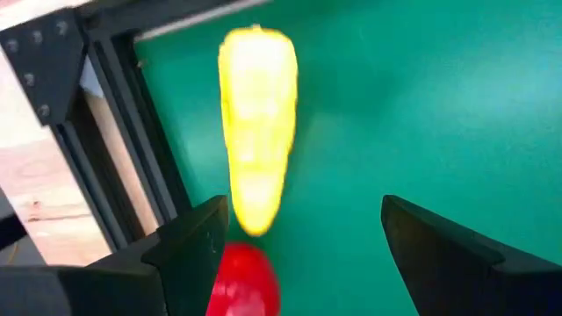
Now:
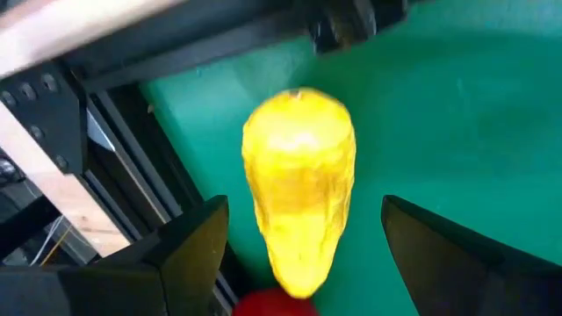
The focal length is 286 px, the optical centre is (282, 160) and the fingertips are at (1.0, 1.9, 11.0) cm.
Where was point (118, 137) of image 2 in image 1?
[110, 83]
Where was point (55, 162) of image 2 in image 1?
[37, 113]
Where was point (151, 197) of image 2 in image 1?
[130, 153]
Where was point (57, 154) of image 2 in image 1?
[42, 104]
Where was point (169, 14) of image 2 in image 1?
out of view
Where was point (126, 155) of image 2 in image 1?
[113, 101]
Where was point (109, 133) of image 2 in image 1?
[102, 80]
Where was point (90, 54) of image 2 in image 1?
[99, 7]
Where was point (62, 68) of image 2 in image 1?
[76, 16]
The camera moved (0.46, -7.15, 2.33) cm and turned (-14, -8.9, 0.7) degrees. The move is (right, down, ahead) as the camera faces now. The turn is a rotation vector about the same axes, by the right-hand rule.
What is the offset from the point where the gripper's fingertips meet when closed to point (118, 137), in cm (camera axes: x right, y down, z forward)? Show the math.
Same point in image 1: (110, 83)
Lens distortion: small
Corrected for the turn = (110, 83) rotated by (14, 8.9, -0.7) degrees = (151, 13)
Parallax in y = 13 − 137 = -124 px
Pixels from centre = 13 − 160 = -147 px
Depth = (focal length × move down − pixels from centre × move ahead) ÷ parallax = (286 × (-7.15) − (-147) × 2.33) ÷ (-124) = (-2044.9 − (-342.51)) ÷ (-124) = -1702.39 ÷ (-124) = 13.7 cm
Right of the camera = (x − centre x) × depth ÷ focal length = (118 − 282) × 13.7 ÷ 286 = -7.9 cm
Down from the camera = (y − centre y) × depth ÷ focal length = (137 − 160) × 13.7 ÷ 286 = -1.1 cm
Offset = (right, down, depth) − fingertips = (-7.9, -1.1, 13.7) − (1.0, 1.9, 11.0) = (-8.9, -3.0, 2.7) cm
Between the fingers? no
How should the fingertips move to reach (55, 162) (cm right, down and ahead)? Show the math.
Same point in image 1: (37, 113)
Lens distortion: small
Corrected for the turn = (37, 113) rotated by (14, 8.9, -0.7) degrees = (92, 49)
Parallax in y = 49 − 162 = -113 px
Pixels from centre = 49 − 160 = -111 px
Depth = (focal length × move down − pixels from centre × move ahead) ÷ parallax = (286 × (-7.15) − (-111) × 2.33) ÷ (-113) = (-2044.9 − (-258.63)) ÷ (-113) = -1786.27 ÷ (-113) = 15.8 cm
Right of the camera ≈ -12.8 cm
Down from the camera ≈ 0.1 cm
Offset = (right, down, depth) − fingertips = (-12.8, 0.1, 15.8) − (1.0, 1.9, 11.0) = (-13.8, -1.8, 4.8) cm
Between the fingers? no
